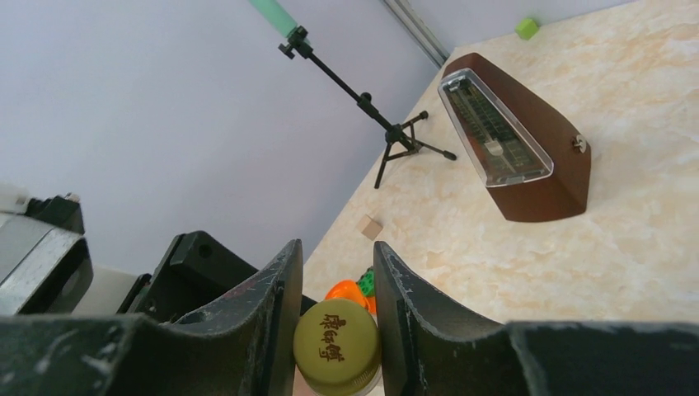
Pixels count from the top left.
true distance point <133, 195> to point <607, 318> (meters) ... 0.739
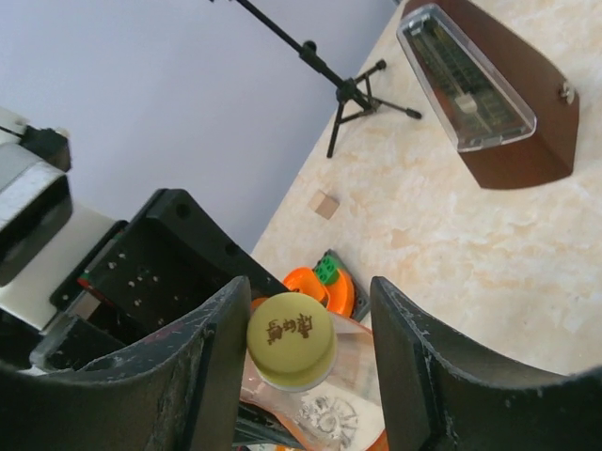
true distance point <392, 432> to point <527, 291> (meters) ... 0.299
